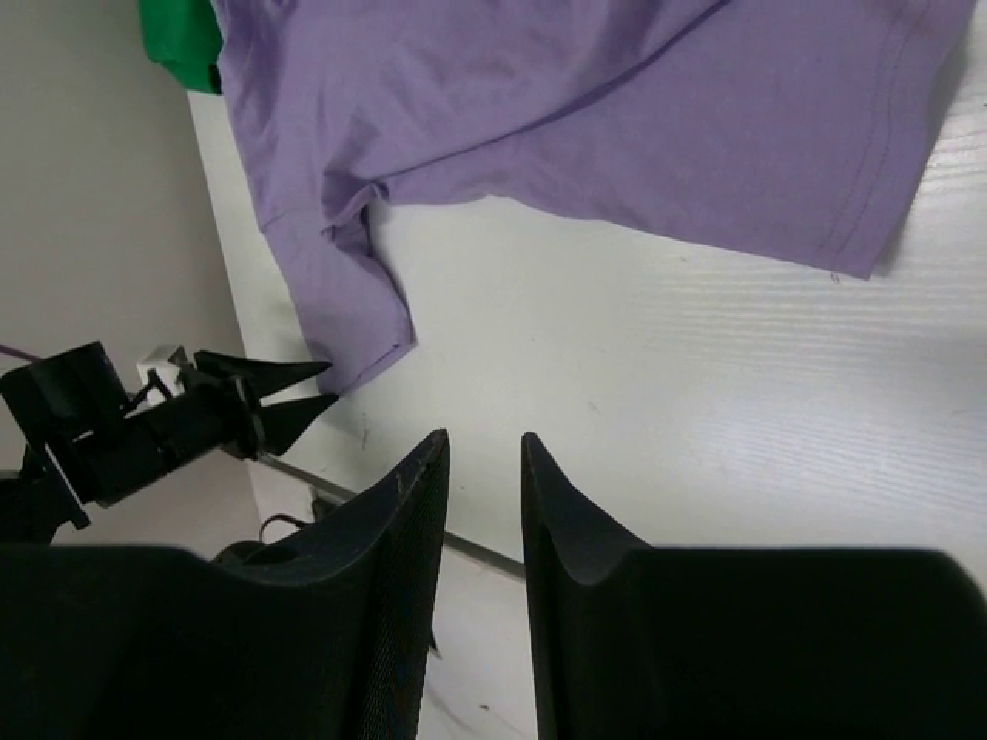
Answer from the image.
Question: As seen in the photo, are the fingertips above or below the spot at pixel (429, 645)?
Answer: above

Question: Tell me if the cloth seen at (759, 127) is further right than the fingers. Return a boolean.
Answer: true

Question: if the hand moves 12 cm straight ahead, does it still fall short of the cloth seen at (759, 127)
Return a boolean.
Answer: true

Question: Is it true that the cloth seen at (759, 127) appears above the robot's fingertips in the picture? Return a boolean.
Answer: true

